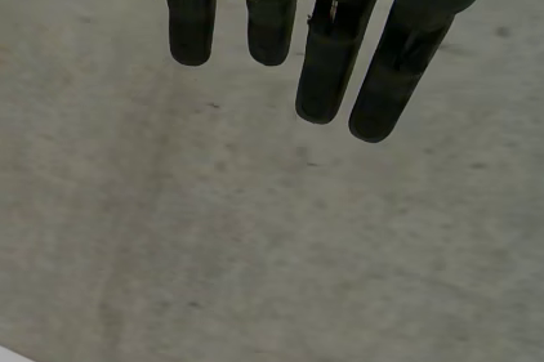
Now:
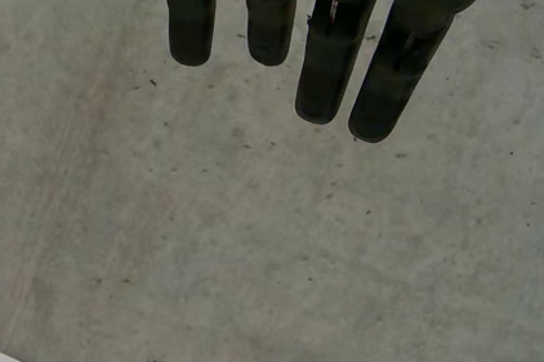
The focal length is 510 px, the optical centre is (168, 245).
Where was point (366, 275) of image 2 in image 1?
[446, 292]
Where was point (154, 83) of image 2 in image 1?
[215, 106]
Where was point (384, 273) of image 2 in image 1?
[466, 290]
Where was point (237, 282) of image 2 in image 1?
[308, 303]
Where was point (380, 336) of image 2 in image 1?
[465, 358]
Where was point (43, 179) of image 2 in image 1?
[108, 205]
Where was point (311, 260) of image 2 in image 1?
[385, 279]
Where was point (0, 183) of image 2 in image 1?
[67, 211]
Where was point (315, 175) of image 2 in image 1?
[386, 191]
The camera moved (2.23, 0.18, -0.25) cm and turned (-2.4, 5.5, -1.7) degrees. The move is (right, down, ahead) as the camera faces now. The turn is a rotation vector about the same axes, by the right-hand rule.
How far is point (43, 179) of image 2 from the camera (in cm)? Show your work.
In image 1: (108, 205)
Lens distortion: small
With the camera's turn undone = (108, 205) rotated by (2.4, -5.5, 1.7) degrees = (59, 180)
Shift in x = 59 − 43 = 16 px
Pixels from centre = 59 − 168 = -109 px
Depth = (focal length × move right − pixels from centre × move ahead) / shift = (510 × 2.23 − (-109) × (-0.25)) / 16 = (1137.3 − 27.25) / 16 = 1110.05 / 16 = 69.4 cm
